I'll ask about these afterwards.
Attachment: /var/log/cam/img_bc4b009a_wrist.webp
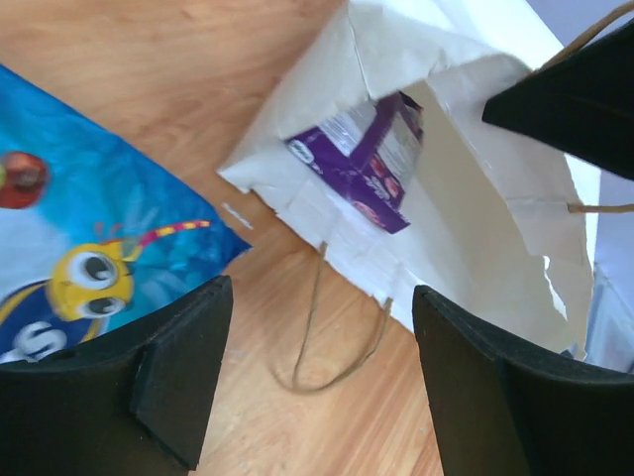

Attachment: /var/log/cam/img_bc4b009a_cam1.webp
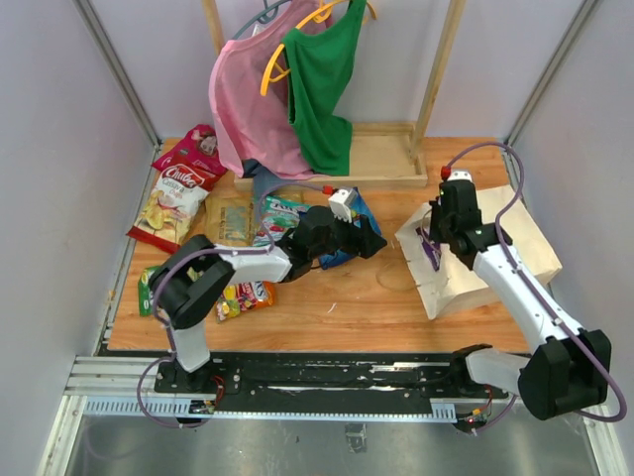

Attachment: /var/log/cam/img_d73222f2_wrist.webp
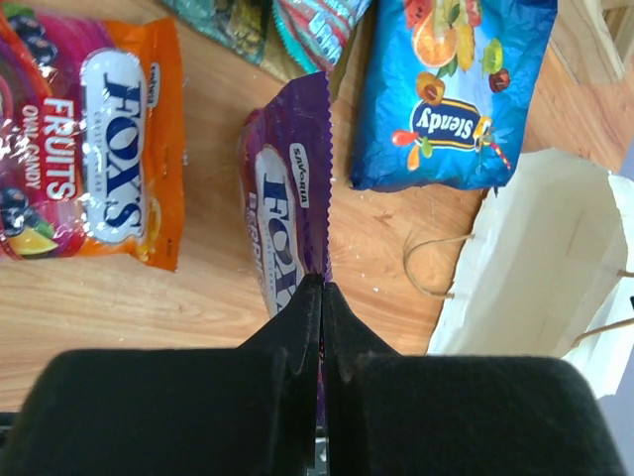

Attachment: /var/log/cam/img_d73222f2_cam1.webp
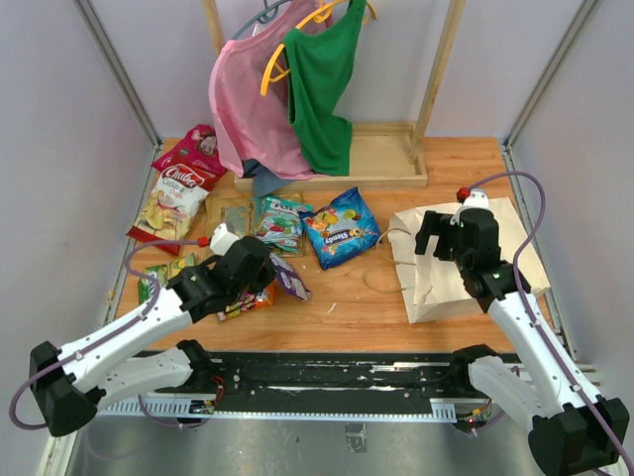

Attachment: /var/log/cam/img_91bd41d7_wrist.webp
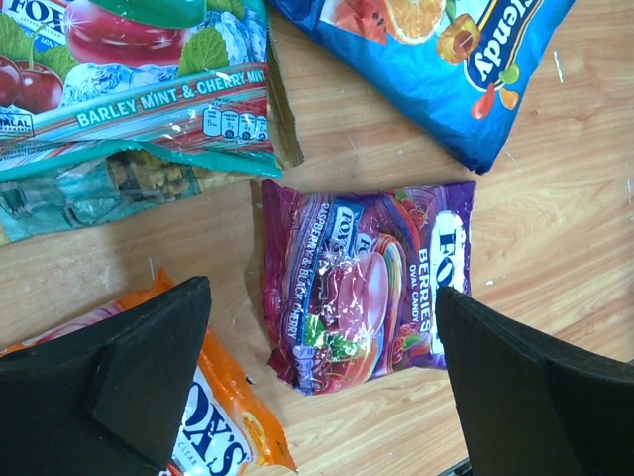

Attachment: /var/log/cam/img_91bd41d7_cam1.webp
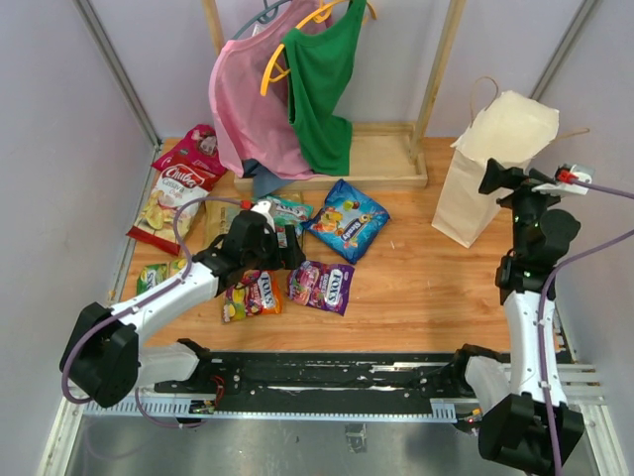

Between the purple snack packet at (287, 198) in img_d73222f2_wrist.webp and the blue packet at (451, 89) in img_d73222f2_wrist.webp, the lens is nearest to the purple snack packet.
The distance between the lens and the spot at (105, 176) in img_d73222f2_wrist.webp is 7.4 inches.
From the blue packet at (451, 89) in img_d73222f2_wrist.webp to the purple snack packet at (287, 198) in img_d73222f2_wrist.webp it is 8.2 inches.
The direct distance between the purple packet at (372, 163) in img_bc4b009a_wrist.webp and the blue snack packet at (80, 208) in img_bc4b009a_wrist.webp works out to 8.3 inches.
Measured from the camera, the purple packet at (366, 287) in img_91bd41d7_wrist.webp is 8.6 inches away.
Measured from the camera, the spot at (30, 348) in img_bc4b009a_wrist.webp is 5.6 inches away.
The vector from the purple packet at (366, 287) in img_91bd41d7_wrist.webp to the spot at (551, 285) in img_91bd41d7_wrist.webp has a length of 8.3 inches.
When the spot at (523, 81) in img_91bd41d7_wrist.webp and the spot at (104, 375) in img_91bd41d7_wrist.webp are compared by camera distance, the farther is the spot at (523, 81) in img_91bd41d7_wrist.webp.
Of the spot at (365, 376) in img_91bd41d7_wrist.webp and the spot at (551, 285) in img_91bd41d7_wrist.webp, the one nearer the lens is the spot at (365, 376) in img_91bd41d7_wrist.webp.
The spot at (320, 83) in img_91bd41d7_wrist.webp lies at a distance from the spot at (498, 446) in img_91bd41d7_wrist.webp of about 8.3 inches.
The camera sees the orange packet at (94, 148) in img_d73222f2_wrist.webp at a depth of 7.2 inches.
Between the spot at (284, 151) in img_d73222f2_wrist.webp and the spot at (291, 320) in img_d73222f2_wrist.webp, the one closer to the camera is the spot at (291, 320) in img_d73222f2_wrist.webp.
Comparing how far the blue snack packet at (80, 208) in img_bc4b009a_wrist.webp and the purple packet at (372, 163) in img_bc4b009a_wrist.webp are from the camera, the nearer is the blue snack packet.
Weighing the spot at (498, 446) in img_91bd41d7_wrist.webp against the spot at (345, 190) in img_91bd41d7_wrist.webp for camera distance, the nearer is the spot at (498, 446) in img_91bd41d7_wrist.webp.
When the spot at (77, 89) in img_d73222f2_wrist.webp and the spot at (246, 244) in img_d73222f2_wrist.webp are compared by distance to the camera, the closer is the spot at (77, 89) in img_d73222f2_wrist.webp.
